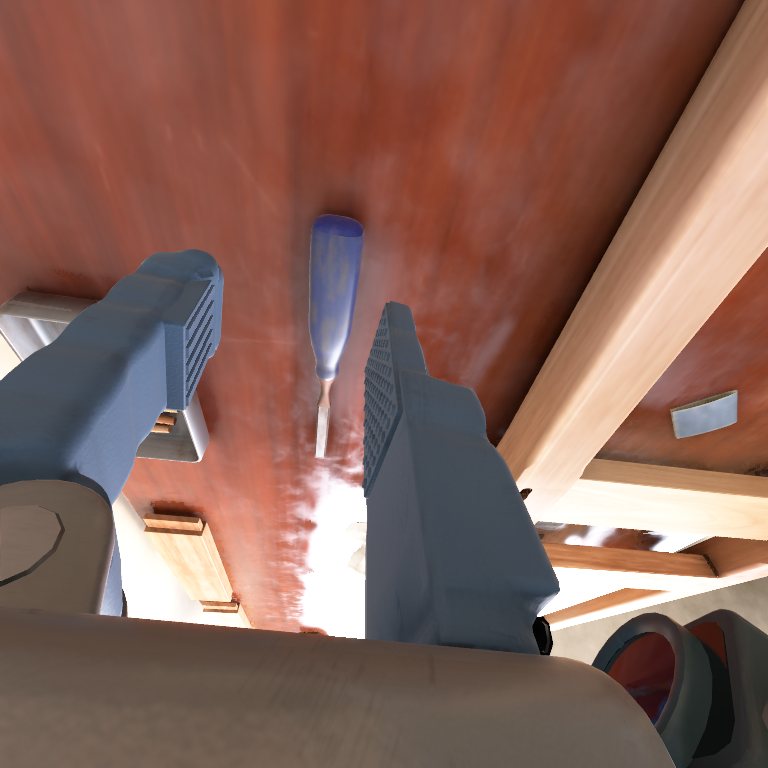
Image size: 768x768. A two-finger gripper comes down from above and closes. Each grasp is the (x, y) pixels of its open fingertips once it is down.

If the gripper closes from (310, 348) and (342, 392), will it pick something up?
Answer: No

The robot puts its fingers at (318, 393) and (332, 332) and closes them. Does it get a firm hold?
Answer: No

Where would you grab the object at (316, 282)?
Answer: [[303, 364], [351, 370]]

